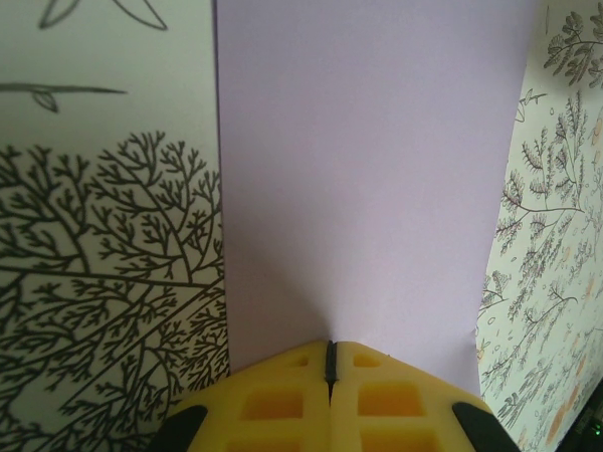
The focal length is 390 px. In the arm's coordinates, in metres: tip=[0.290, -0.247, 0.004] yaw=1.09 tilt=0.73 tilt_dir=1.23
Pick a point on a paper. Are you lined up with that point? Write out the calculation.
Paper: pixel (110, 299)
Going straight down, the gripper lands at: (324, 358)
Error right in the image ≈ -0.042 m
Error up in the image ≈ 0.035 m
Image right, in the arm's axes = (cos(yaw), sin(yaw)) = (cos(1.09), sin(1.09)) = (0.462, 0.887)
Image up, in the arm's axes = (-sin(yaw), cos(yaw)) = (-0.887, 0.462)
Move = error right * image right + error up * image up = -0.042 * (0.462, 0.887) + 0.035 * (-0.887, 0.462) = (-0.050, -0.021) m
Goal = tip + move = (0.290, -0.247) + (-0.050, -0.021) = (0.240, -0.268) m
Distance to move = sqrt((-0.050)^2 + (-0.021)^2) = 0.054 m
Lined up (within 0.02 m)? 0.054 >= 0.02, so no
